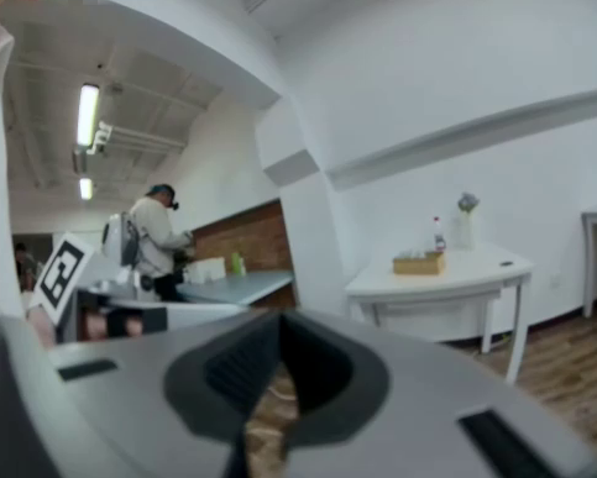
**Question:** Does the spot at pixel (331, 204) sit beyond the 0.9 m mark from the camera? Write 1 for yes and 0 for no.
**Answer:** 1

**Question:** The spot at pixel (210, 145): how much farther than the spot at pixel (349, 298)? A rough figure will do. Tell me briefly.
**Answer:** Approximately 1.3 m.

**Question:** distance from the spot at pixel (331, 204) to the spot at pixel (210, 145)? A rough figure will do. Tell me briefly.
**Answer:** 1.9 m or so.

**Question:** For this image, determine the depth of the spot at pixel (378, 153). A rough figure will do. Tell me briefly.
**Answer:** 1.2 m, roughly.

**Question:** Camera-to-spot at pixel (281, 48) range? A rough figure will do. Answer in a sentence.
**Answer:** I'd estimate 1.4 m.

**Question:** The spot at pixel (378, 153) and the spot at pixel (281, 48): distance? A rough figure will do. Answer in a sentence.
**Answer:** It's about 1.6 m.

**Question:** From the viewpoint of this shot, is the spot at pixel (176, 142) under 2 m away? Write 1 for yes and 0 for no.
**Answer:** 0

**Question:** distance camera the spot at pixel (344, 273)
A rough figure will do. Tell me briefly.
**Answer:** Approximately 1.3 m.

